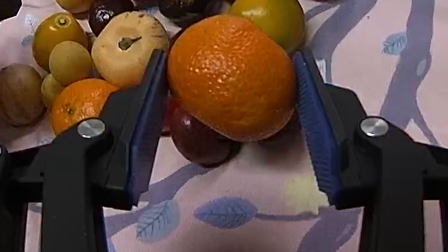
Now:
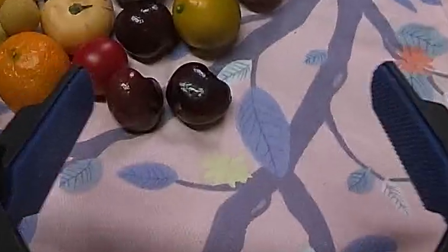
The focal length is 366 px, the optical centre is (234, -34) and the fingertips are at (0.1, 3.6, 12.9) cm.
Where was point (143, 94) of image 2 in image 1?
[208, 127]
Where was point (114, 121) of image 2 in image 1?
[184, 159]
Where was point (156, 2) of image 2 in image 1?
[213, 13]
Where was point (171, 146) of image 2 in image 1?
[247, 176]
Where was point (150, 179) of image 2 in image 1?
[228, 216]
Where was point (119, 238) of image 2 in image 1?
out of view
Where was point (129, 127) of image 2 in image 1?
[200, 162]
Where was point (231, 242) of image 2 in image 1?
out of view
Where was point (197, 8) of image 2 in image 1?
[253, 18]
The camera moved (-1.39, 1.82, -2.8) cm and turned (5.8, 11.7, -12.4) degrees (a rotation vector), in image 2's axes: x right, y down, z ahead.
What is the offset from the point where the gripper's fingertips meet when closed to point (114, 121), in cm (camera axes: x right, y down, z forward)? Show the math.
Same point in image 1: (184, 159)
Lens distortion: noticeable, but triangulation still works here
Without the rotation = (184, 159) rotated by (-5.8, -11.7, 12.4) degrees = (48, 198)
Parallax in y = 198 - 121 = 77 px
Pixels from centre = 198 - (-34) = 232 px
Depth = (focal length * move down - pixels from centre * move ahead) / parallax = (366 * 1.82 - 232 * (-2.8)) / 77 = (666.12 - (-649.6)) / 77 = 1315.72 / 77 = 17.1 cm
Right of the camera ≈ -6.2 cm
Down from the camera ≈ 8.1 cm
Offset = (right, down, depth) - fingertips = (-6.2, 8.1, 17.1) - (0.1, 3.6, 12.9) = (-6.3, 4.5, 4.2) cm
If I closed now, would that point be between the fingertips? no
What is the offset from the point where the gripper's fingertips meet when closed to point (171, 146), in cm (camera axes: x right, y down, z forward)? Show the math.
Same point in image 1: (247, 176)
Lens distortion: too large to triangulate
Depth ≈ 16.3 cm
Right of the camera ≈ -3.1 cm
Down from the camera ≈ 8.8 cm
Offset = (right, down, depth) - fingertips = (-3.1, 8.8, 16.3) - (0.1, 3.6, 12.9) = (-3.2, 5.2, 3.4) cm
If I closed now, would that point be between the fingertips? no
